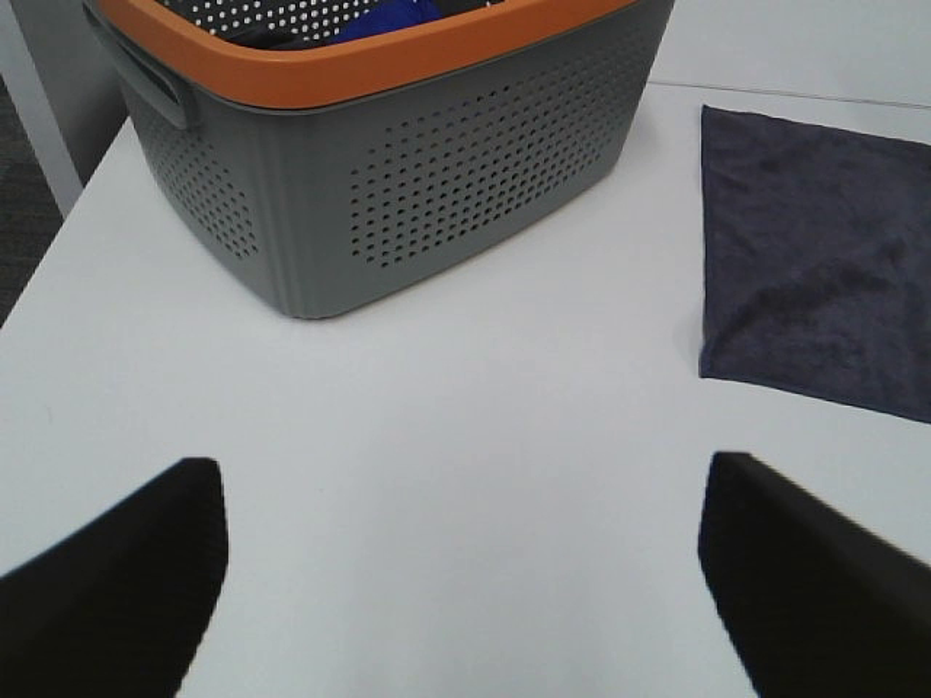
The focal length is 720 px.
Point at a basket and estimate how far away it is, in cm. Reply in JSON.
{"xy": [341, 170], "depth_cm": 37.5}
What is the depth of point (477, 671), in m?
0.34
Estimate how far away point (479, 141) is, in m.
0.43
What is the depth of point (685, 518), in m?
0.40
